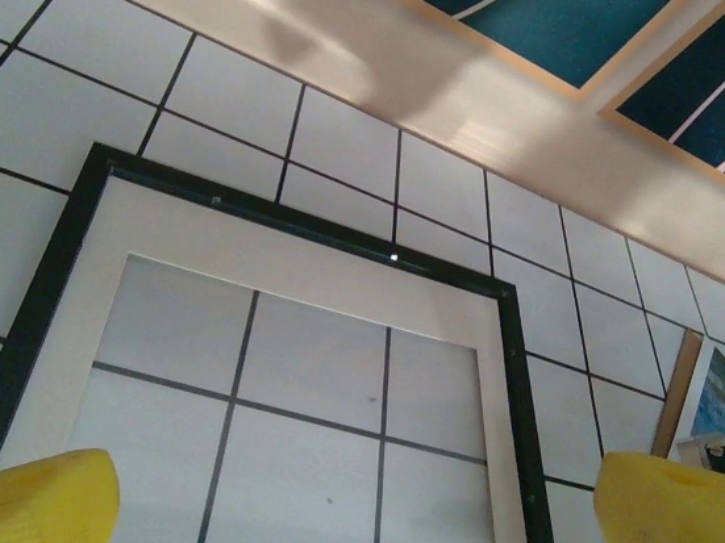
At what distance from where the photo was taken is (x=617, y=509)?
88mm

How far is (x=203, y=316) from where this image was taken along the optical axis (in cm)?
31.4

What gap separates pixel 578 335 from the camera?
1.549 feet

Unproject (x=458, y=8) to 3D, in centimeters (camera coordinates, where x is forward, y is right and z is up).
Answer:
(41.2, 7.5, 20.5)

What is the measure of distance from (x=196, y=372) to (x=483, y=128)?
35.2 centimetres

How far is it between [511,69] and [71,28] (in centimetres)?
34.7

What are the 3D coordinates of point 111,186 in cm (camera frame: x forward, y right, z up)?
(32.7, -16.0, 5.4)

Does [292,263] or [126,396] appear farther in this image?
[292,263]

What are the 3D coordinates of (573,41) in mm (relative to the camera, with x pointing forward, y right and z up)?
(427, 170, 186)

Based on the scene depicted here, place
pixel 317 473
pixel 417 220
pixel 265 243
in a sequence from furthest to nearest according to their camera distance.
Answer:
pixel 417 220 → pixel 265 243 → pixel 317 473

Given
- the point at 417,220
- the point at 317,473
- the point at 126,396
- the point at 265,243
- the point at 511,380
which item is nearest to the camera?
the point at 126,396

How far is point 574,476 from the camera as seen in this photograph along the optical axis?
1.272ft

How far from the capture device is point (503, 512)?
0.342 meters

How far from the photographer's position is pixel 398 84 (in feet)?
1.538

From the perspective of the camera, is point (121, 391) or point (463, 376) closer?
point (121, 391)

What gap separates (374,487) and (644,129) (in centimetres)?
40.7

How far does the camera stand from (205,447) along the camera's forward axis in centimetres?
27.7

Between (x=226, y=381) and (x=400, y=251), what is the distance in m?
0.174

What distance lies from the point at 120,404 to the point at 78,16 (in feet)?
0.979

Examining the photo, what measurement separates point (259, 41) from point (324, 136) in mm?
96

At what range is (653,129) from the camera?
490 mm

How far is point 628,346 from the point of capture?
1.642ft

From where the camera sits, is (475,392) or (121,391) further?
(475,392)
